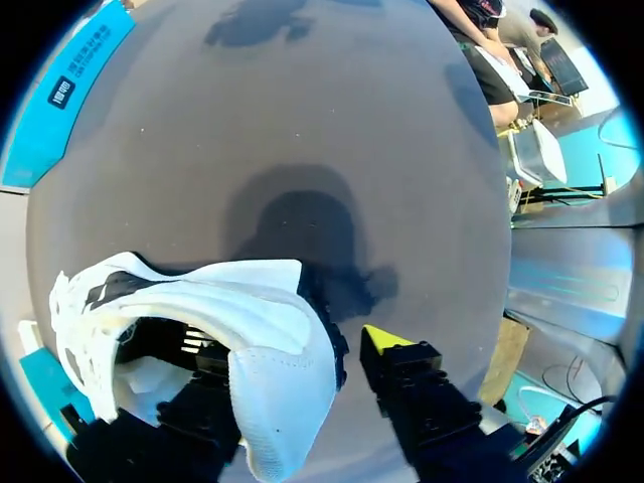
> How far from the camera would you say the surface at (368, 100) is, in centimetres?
~15.4 centimetres
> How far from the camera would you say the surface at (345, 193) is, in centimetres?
~15.5 centimetres
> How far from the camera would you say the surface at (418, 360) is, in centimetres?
~7.0 centimetres
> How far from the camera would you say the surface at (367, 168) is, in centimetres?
~15.5 centimetres
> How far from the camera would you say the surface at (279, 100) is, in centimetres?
~14.7 centimetres
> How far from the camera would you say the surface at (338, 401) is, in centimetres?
~16.0 centimetres
